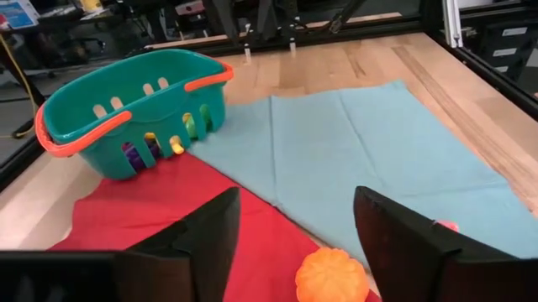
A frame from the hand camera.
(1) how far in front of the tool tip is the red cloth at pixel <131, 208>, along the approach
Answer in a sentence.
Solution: For the fingertips to be even with the red cloth at pixel <131, 208>, the arm must advance 0.152 meters.
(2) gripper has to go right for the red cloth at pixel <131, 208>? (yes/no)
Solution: no
